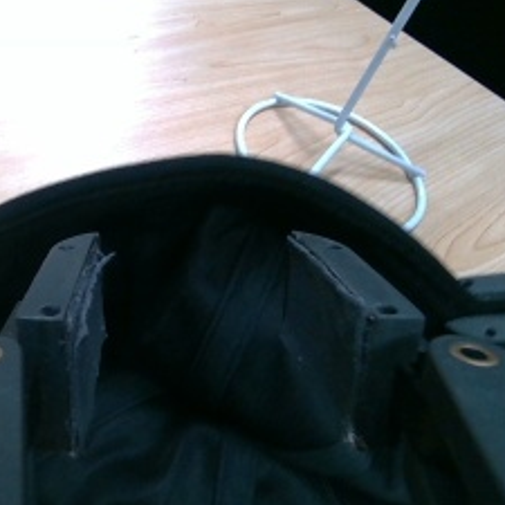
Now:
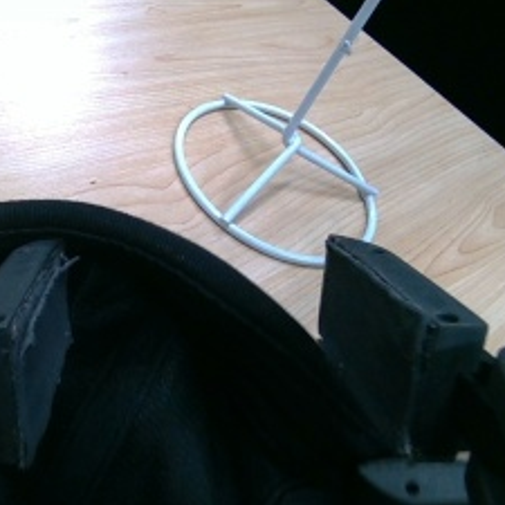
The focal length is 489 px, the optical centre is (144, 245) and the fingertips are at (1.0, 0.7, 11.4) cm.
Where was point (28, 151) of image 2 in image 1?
[94, 154]
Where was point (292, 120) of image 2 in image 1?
[342, 112]
